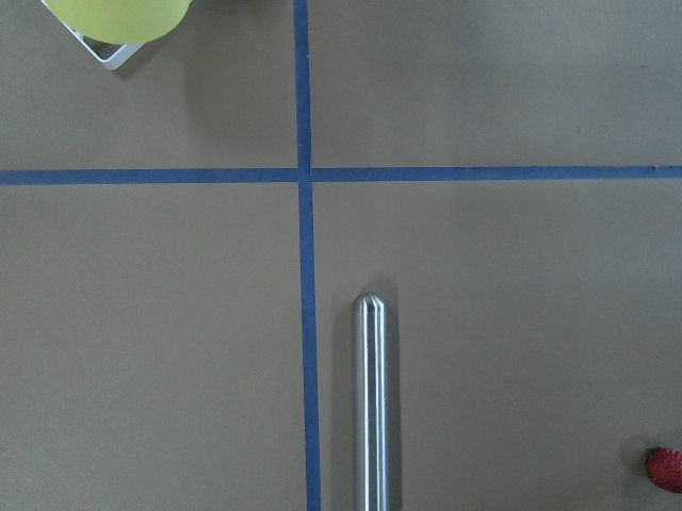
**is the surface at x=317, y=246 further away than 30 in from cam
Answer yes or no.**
No

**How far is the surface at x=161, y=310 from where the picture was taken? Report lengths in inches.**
13.3 in

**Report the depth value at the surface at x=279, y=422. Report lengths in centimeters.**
34.5 cm

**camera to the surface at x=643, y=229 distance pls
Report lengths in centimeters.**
37.6 cm

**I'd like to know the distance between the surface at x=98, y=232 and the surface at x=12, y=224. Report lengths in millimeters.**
55 mm

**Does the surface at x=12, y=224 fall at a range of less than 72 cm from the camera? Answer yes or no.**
Yes

